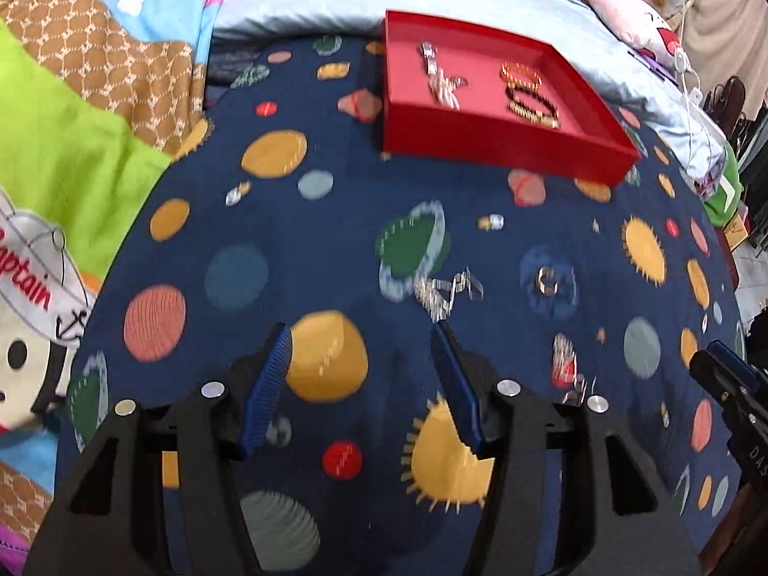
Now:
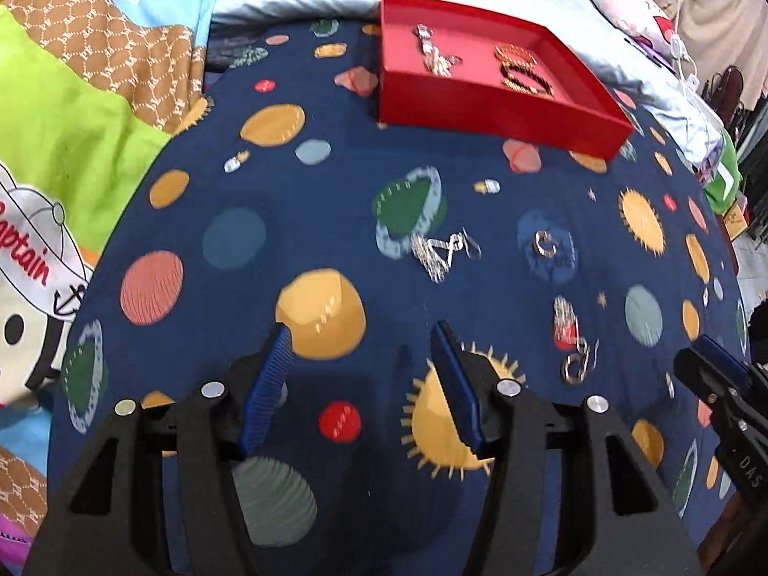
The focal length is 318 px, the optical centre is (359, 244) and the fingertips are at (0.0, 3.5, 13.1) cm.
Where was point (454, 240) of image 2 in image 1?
[457, 280]
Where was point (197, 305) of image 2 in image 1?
[200, 344]
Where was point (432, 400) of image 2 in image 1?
[431, 437]
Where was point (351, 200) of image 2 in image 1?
[353, 238]
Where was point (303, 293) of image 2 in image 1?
[306, 335]
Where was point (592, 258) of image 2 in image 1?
[593, 291]
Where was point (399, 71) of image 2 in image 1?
[404, 103]
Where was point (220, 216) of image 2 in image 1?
[222, 252]
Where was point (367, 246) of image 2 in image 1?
[370, 288]
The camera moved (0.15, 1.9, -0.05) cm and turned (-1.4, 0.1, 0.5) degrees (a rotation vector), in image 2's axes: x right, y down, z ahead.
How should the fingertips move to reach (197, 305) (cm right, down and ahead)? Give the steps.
In image 1: (200, 344)
Lens distortion: too large to triangulate
Estimated depth ~ 15.8 cm
Right of the camera ~ -9.0 cm
Down from the camera ~ 3.4 cm
From the fingertips = (right, down, depth) - fingertips = (-9.0, 3.4, 15.8) - (0.0, 3.5, 13.1) = (-9.0, -0.1, 2.7) cm
Would closing now pinch that exact spot? no
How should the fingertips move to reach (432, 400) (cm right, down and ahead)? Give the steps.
In image 1: (431, 437)
Lens distortion: too large to triangulate
Estimated depth ~ 13.9 cm
Right of the camera ~ 3.6 cm
Down from the camera ~ 7.6 cm
From the fingertips = (right, down, depth) - fingertips = (3.6, 7.6, 13.9) - (0.0, 3.5, 13.1) = (3.6, 4.1, 0.8) cm
Would closing now pinch that exact spot? no
